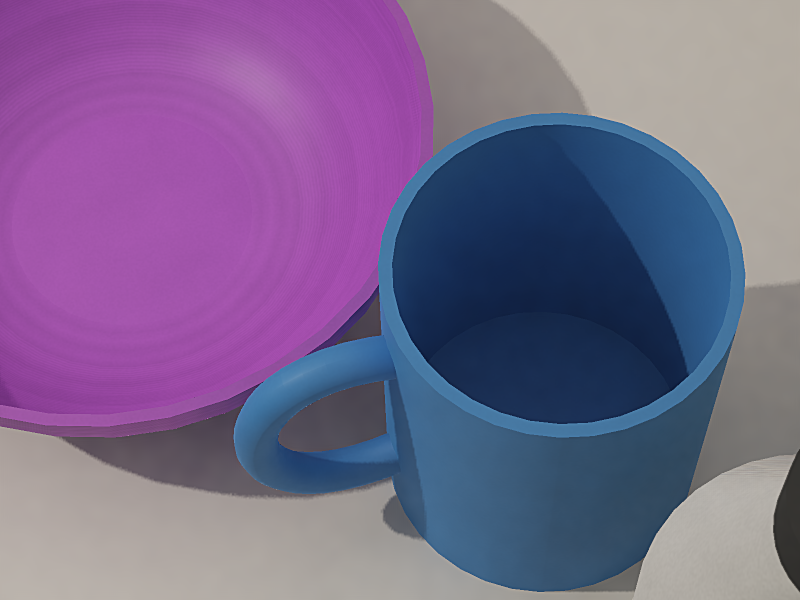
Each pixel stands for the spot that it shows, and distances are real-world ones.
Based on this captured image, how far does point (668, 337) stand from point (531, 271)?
0.123 feet

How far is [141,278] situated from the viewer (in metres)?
0.540

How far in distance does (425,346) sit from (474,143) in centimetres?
8.2

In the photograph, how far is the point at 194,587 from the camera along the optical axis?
0.505m

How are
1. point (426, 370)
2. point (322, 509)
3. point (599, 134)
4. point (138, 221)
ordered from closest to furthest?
point (426, 370), point (599, 134), point (322, 509), point (138, 221)

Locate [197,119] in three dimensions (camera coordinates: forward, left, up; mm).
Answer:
(561, 55, 49)

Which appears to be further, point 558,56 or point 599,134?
point 558,56

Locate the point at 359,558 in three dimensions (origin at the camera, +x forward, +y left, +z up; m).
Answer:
(0.508, 0.010, -0.064)

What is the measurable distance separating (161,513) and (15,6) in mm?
147

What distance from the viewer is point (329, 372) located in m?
0.439

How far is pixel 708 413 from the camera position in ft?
1.497

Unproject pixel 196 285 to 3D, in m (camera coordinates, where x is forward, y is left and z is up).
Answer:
(0.539, 0.053, 0.004)

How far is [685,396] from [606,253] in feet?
0.271

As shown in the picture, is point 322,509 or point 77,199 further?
point 77,199

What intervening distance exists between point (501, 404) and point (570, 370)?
2.0cm

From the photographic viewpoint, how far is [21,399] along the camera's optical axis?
507 millimetres

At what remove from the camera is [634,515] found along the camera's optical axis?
18.51 inches

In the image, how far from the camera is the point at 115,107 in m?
0.563

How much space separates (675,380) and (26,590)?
0.169 m

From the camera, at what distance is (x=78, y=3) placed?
0.563 m

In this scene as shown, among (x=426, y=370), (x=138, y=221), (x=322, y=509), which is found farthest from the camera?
(x=138, y=221)

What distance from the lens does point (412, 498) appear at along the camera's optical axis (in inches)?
19.51
